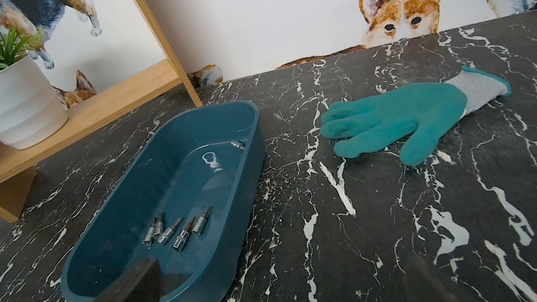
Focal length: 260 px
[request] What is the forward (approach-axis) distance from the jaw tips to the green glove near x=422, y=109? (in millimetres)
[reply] 230
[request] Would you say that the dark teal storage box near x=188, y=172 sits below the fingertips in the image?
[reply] no
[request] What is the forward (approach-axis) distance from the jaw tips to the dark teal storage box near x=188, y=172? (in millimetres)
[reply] 254
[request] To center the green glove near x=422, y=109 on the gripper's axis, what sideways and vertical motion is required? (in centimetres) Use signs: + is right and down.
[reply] [16.8, 4.2]
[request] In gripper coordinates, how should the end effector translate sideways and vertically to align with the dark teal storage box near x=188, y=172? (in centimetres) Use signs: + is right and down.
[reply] [-14.7, 15.1]
